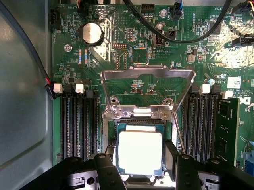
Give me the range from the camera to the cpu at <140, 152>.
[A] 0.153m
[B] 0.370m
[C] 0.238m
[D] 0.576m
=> [A]
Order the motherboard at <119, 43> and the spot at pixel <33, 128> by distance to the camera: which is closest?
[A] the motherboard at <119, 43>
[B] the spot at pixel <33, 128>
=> [B]
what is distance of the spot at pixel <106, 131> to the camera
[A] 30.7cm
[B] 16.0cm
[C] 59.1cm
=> [B]
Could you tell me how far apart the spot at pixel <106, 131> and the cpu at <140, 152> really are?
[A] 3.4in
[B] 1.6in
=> [B]
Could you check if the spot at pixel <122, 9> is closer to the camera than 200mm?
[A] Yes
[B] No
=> [A]
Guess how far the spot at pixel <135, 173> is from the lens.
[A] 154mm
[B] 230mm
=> [A]
